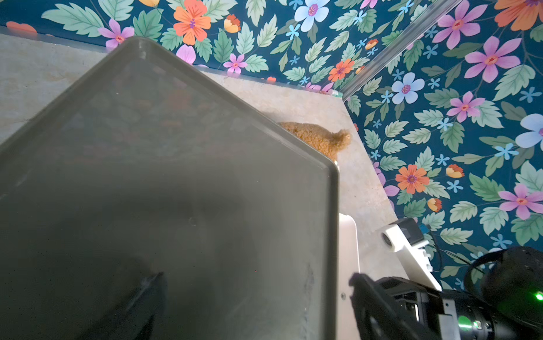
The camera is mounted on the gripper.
Q1. Which is nearest the camera out of the spot at (47,13) and the spot at (296,141)?
A1. The spot at (296,141), it seems.

Q2. Now determine: the spot at (245,112) or the spot at (440,30), which is farther from the camera?
A2. The spot at (440,30) is further away.

Q3. What's the distance from my viewpoint to the spot at (429,178)?
A3. Approximately 62.5 centimeters.

